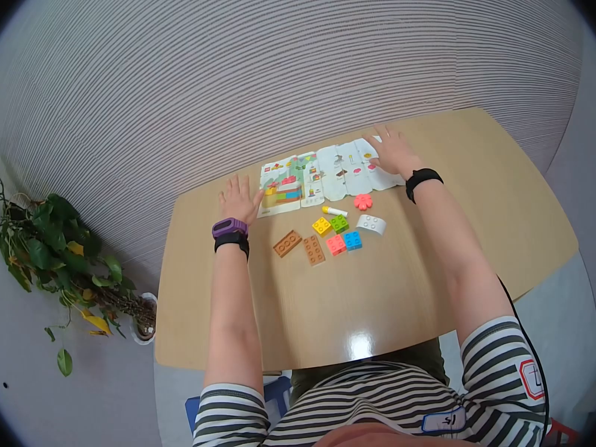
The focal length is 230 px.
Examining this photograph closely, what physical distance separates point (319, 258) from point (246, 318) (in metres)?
0.215

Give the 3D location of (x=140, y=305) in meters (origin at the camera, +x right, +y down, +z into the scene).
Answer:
(-0.973, 0.503, 1.107)

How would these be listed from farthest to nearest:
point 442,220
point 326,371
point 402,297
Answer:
point 326,371 > point 402,297 > point 442,220

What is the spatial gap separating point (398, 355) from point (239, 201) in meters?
0.483

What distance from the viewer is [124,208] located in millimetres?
768

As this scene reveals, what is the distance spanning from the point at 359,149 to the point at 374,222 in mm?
250

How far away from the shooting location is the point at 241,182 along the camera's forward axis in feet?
1.682

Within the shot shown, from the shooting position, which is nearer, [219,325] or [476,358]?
[476,358]

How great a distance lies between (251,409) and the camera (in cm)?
18.8

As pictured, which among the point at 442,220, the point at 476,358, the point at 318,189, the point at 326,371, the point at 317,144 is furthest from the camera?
the point at 317,144

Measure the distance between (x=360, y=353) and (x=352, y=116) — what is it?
611 millimetres

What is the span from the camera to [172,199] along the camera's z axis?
794 millimetres

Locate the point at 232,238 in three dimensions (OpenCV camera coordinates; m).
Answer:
(-0.113, 0.025, 0.383)

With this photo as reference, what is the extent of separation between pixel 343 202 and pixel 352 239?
4.25 inches

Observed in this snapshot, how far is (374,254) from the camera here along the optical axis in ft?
1.444

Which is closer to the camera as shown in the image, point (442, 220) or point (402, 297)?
point (442, 220)

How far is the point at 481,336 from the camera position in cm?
15.1

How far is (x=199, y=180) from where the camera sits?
0.741m

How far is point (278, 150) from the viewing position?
677 millimetres

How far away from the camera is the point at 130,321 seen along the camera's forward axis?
105.9 centimetres

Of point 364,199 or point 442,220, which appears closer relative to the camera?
point 442,220

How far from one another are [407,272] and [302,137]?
481 millimetres

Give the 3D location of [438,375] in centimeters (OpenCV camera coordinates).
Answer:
(31.5, 33.8, 35.6)
